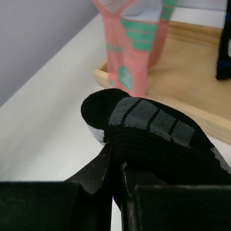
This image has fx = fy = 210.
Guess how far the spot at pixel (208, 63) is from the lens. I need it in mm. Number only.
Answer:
475
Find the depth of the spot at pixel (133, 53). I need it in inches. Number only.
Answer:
13.5
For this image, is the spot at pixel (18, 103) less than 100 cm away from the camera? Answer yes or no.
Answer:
yes
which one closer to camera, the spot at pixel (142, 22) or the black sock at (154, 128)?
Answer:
black sock at (154, 128)
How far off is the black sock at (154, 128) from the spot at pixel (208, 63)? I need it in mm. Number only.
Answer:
435
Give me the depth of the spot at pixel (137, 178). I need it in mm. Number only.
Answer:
80
